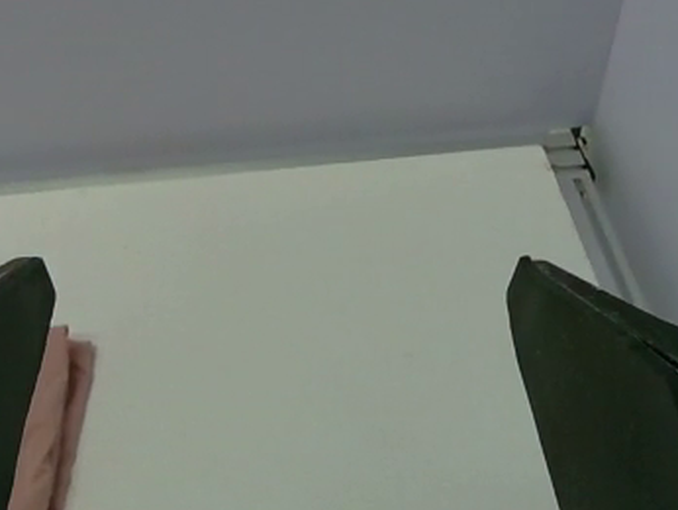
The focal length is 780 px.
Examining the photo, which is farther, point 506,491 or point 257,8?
point 257,8

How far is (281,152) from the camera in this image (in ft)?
2.786

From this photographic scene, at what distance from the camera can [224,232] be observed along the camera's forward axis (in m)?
0.765

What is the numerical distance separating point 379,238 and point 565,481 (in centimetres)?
63.2

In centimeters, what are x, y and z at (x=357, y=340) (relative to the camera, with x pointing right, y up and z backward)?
(1.5, -7.2, -68.3)

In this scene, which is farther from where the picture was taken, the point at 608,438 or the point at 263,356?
the point at 263,356

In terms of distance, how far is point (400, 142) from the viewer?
0.849 m

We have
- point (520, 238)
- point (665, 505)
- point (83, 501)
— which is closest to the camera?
point (665, 505)

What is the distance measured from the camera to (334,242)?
2.475 feet

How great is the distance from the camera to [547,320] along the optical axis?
0.130m

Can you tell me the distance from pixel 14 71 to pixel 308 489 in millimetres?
482

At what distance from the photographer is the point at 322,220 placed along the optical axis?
30.38 inches

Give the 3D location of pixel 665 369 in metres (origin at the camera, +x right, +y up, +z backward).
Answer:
(0.037, -0.013, -0.092)

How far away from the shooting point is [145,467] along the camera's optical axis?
0.612 metres

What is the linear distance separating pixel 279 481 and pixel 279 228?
25.6cm

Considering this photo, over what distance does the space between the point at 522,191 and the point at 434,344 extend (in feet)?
0.679

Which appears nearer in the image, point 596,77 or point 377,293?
point 377,293

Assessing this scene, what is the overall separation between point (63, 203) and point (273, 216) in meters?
0.227

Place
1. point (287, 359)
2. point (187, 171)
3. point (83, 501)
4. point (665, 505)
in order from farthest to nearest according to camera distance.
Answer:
point (187, 171) → point (287, 359) → point (83, 501) → point (665, 505)

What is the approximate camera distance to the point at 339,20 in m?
0.726

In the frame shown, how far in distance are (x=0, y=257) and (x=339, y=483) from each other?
40.5 centimetres

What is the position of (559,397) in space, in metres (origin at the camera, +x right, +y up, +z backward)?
(0.034, -0.022, -0.127)

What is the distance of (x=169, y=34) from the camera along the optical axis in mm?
716
